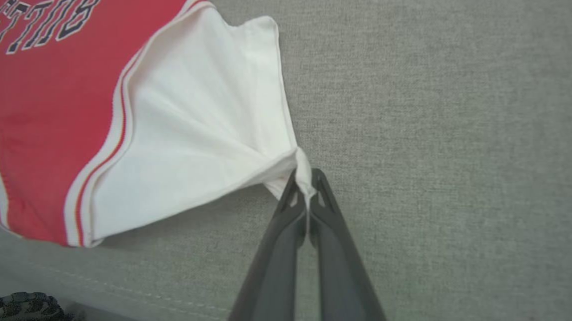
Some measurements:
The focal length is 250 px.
Find the depth of the surface at (483, 53). (in inches) Just the number. 4.9
How far is the surface at (541, 162) from me, looking through this camera (inches)? Just the number. 4.4
What's the depth of the surface at (42, 153) in this frame (inches)? Just the number. 6.1
